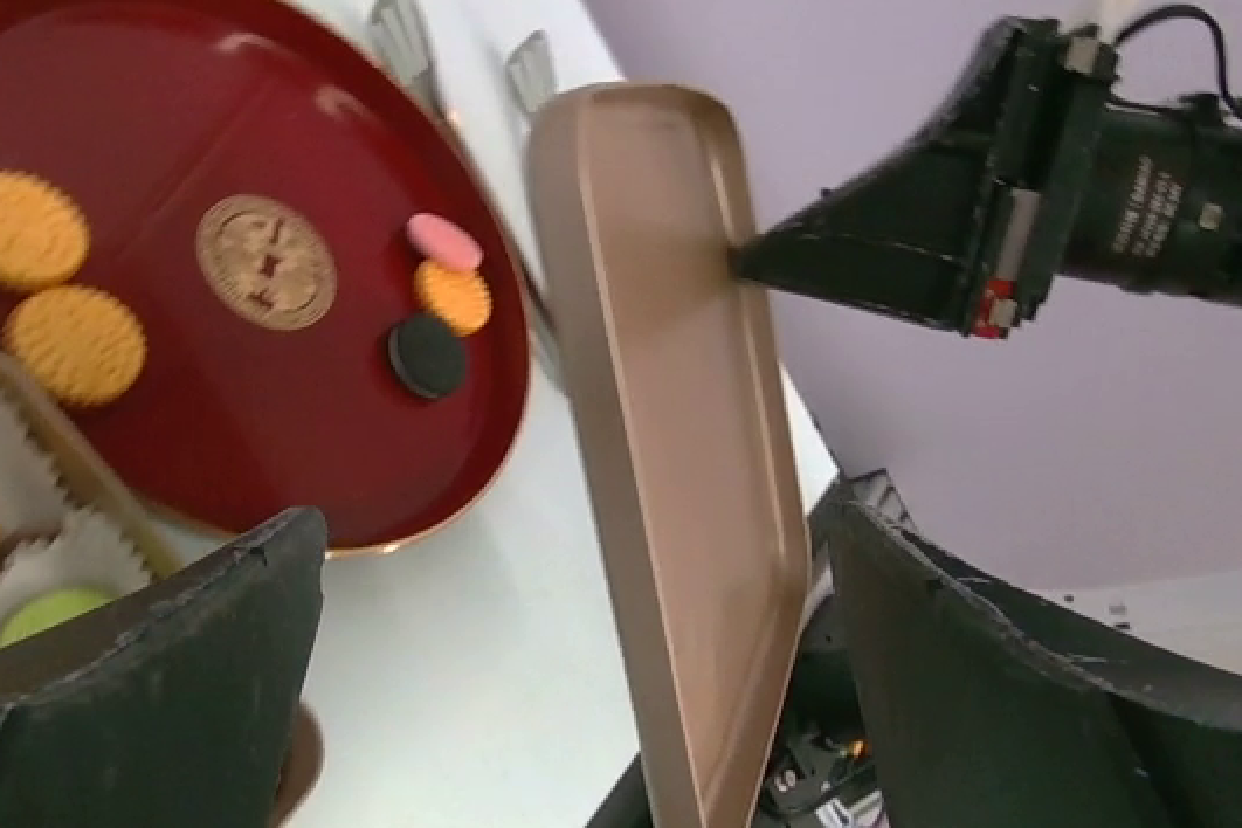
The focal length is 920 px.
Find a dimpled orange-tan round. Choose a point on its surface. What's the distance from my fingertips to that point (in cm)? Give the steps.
Where the fingertips would meet: at (574, 527), depth ≈ 14.9 cm
Dimpled orange-tan round: at (454, 295), depth ≈ 50.8 cm
Forward = object depth - fingertip depth = 50.8 - 14.9 = 35.9 cm
Right of the fingertips ≈ -7.1 cm
Down from the fingertips ≈ -8.6 cm
Total distance = √(forward² + right² + down²) = √(35.9² + (-7.1)² + (-8.6)²) = 37.6 cm
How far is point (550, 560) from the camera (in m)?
0.509
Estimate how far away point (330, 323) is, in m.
0.450
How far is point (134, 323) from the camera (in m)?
0.363
